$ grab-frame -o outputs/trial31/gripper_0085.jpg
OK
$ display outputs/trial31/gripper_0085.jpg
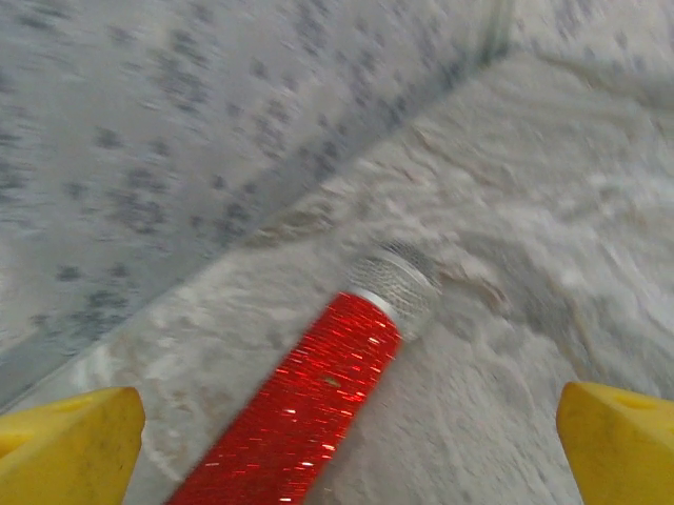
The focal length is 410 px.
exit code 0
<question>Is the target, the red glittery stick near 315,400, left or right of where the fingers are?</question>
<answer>Left</answer>
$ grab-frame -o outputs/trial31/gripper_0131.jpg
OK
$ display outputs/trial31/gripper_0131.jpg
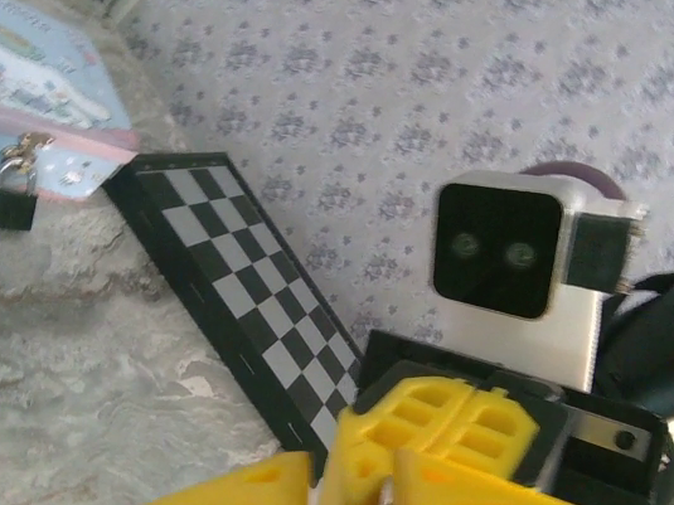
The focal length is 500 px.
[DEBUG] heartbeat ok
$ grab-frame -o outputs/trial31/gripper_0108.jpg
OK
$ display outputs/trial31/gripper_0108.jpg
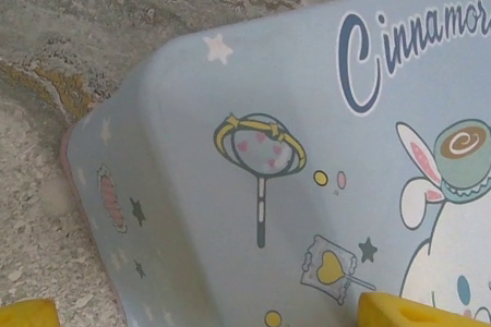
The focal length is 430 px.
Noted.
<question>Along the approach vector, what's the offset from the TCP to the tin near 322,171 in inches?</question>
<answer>About 0.4 inches</answer>
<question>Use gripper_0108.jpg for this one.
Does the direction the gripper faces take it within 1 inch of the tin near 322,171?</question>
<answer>Nope</answer>
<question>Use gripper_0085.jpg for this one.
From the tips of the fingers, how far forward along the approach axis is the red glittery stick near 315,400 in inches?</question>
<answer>About 2.0 inches</answer>
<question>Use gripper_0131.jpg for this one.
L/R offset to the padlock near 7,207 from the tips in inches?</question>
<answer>9.3 inches to the left</answer>
